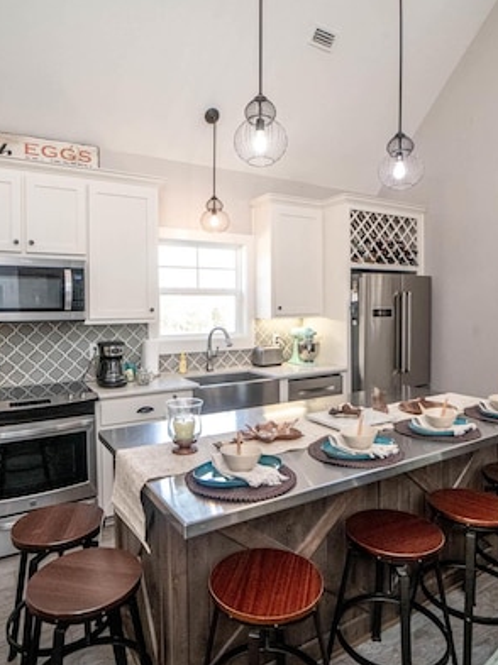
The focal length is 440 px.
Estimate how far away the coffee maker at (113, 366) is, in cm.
338.5
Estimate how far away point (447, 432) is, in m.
1.935
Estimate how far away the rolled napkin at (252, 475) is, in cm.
146.3
